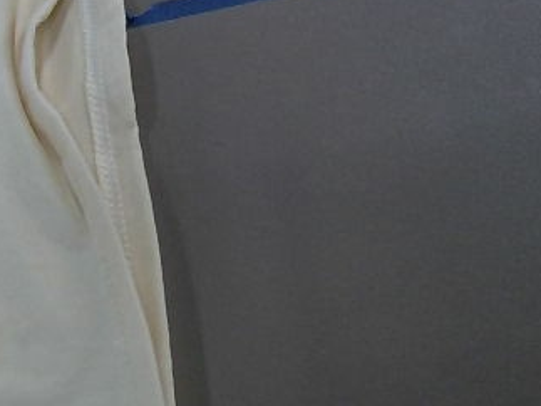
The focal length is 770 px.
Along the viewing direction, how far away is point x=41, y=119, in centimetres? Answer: 32.0 centimetres, roughly.
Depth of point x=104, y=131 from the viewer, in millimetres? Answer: It's 319 millimetres away.
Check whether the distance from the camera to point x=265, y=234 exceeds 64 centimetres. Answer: no
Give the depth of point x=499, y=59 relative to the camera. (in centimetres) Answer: 29.4 centimetres from the camera.
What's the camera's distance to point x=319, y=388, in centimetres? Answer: Estimated at 27.0 centimetres.
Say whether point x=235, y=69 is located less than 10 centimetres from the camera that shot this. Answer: no
